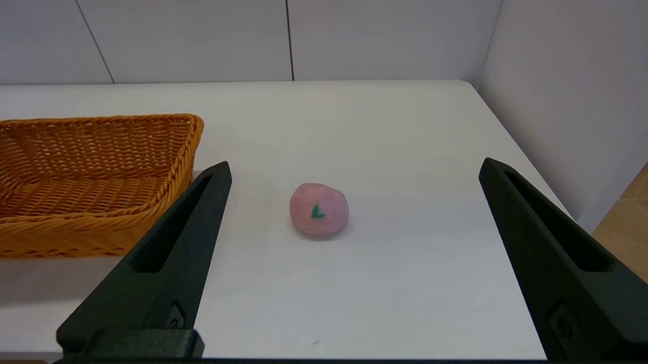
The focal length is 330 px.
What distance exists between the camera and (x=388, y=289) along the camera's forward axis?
0.969 feet

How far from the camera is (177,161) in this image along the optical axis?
33.8 centimetres

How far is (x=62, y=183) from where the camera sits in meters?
0.426

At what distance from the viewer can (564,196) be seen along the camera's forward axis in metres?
0.402

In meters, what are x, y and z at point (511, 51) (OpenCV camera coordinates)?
(0.298, -0.209, 0.520)

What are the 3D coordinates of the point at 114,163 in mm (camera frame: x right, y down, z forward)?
(-274, -25, 423)

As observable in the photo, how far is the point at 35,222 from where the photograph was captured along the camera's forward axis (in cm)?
28.0

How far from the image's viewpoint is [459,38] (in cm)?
57.9

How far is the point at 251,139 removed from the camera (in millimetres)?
496

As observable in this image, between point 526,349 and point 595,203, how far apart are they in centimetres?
21.2

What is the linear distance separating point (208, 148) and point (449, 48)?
45.6cm

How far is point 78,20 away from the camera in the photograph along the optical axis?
58.8 cm

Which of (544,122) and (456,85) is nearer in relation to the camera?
(544,122)

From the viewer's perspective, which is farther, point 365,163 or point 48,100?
point 48,100

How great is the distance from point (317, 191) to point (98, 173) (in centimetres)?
31.4

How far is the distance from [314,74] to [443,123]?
0.883 feet

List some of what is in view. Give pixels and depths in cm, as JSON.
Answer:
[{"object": "basket", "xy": [96, 176], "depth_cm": 43.0}]
